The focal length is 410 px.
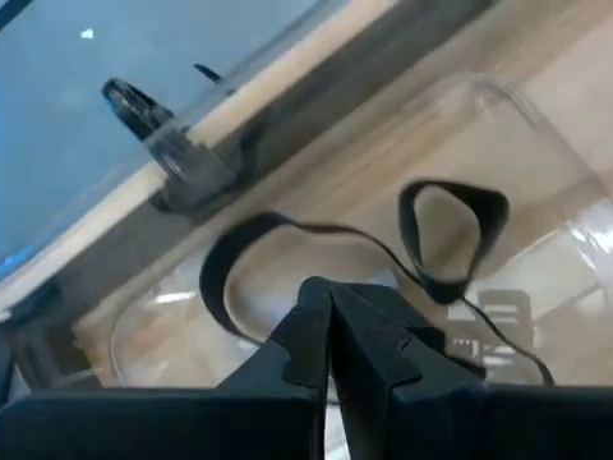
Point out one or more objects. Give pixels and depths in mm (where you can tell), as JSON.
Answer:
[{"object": "black rubber band", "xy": [217, 271]}, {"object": "black frame rail", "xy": [130, 243], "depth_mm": 193}]

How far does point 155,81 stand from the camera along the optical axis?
8.57 inches

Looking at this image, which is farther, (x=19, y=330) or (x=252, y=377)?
(x=19, y=330)

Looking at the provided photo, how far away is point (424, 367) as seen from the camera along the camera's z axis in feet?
0.21

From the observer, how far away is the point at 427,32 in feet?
0.58

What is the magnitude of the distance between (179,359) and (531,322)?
0.15 meters

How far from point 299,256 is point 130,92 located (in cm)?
10.1

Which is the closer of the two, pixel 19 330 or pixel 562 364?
pixel 562 364

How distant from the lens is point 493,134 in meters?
0.17

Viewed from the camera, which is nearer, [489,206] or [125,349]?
[489,206]

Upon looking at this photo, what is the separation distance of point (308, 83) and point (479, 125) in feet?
0.24

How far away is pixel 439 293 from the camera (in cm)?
16.9

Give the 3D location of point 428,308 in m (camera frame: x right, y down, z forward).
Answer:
(0.050, 0.032, 0.171)

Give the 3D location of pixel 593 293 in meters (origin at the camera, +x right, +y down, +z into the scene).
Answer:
(0.110, 0.024, 0.160)

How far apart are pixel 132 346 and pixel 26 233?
0.333 ft

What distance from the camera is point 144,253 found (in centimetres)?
19.6

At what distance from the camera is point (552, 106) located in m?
0.17

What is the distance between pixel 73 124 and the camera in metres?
0.23
